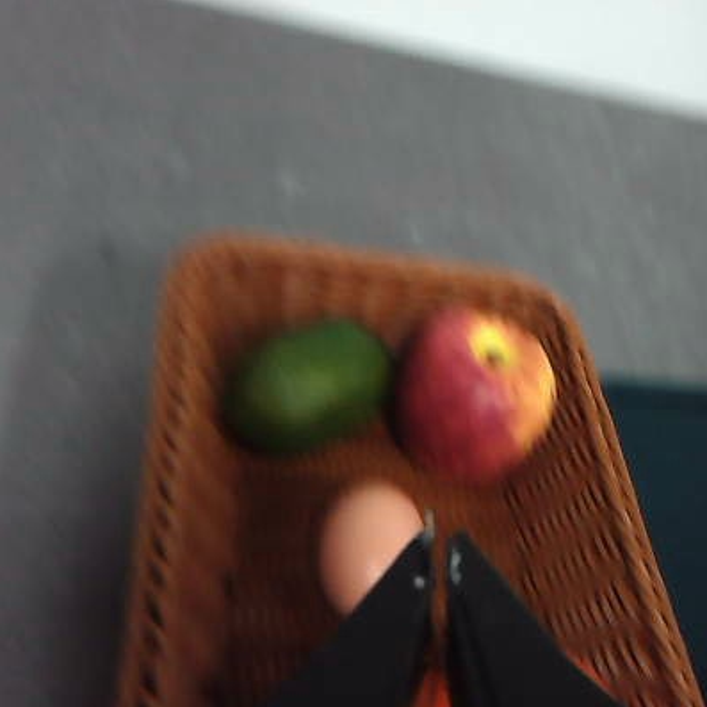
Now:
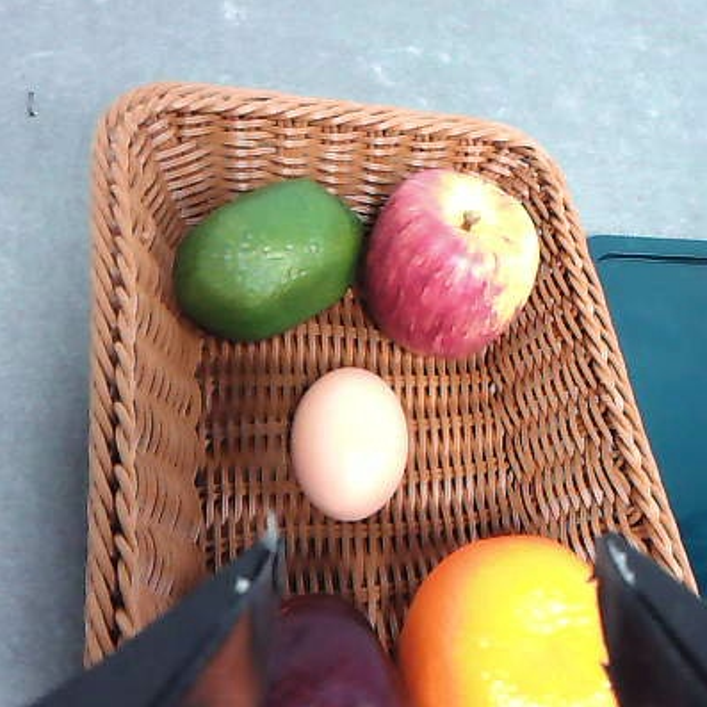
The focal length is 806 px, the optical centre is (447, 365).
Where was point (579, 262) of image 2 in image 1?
[593, 399]
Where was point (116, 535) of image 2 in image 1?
[153, 624]
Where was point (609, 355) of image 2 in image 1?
[622, 484]
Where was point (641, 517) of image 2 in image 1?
[650, 634]
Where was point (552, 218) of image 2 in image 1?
[568, 359]
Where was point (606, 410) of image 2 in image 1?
[618, 534]
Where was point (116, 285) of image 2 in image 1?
[175, 400]
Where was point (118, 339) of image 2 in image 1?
[172, 446]
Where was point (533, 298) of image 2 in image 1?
[550, 430]
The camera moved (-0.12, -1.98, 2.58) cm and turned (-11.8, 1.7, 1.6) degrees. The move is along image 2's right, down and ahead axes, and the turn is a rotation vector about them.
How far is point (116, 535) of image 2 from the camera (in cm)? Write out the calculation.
In image 1: (153, 624)
Lens distortion: small
Without the rotation = (153, 624) rotated by (11.8, -1.7, -1.6) degrees = (144, 460)
Parallax in y = 460 - 535 = -75 px
Pixels from centre = 460 - 365 = 95 px
Depth = (focal length × move down - pixels from centre × move ahead) / parallax = (806 × (-1.98) - 95 × 2.58) / (-75) = (-1595.88 - 245.1) / (-75) = -1840.98 / (-75) = 24.5 cm
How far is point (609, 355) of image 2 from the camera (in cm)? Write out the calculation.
In image 1: (622, 484)
Lens distortion: small
Without the rotation = (622, 484) rotated by (11.8, -1.7, -1.6) degrees = (597, 312)
Parallax in y = 312 - 355 = -43 px
Pixels from centre = 312 - 365 = -53 px
Depth = (focal length × move down - pixels from centre × move ahead) / parallax = (806 × (-1.98) - (-53) × 2.58) / (-43) = (-1595.88 - (-136.74)) / (-43) = -1459.14 / (-43) = 33.9 cm
